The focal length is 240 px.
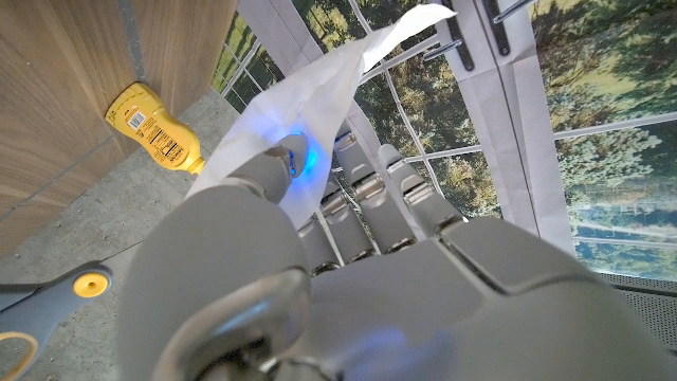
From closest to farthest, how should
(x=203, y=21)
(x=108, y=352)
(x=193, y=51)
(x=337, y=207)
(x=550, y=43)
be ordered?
(x=337, y=207) → (x=550, y=43) → (x=203, y=21) → (x=193, y=51) → (x=108, y=352)

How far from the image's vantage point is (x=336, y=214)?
0.12 metres

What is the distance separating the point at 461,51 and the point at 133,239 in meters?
0.92

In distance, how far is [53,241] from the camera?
620 mm

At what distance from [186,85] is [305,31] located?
1.256 ft

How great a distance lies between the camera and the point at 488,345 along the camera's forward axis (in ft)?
0.15

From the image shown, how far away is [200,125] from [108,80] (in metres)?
0.48

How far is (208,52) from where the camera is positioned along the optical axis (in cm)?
60.4

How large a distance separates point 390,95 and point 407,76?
56mm

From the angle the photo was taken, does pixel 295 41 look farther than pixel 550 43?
Yes

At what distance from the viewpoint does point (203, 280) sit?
47mm

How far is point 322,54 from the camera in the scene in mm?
512

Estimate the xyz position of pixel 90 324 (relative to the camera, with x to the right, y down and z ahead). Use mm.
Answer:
(-639, 311, 621)

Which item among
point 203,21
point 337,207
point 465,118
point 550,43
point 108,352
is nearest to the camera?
point 337,207

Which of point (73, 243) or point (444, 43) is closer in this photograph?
point (444, 43)

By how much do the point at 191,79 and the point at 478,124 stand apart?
0.72 m

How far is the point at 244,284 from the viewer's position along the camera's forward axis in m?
0.05

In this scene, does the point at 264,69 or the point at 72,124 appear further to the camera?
the point at 264,69

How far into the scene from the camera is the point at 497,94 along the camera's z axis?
36.6cm

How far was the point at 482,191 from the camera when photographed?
49.1 centimetres

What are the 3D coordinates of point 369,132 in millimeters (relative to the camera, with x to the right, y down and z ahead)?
(94, -150, 612)

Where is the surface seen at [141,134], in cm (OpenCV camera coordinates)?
(-37.4, -10.9, 45.9)

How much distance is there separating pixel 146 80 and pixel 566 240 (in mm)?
856
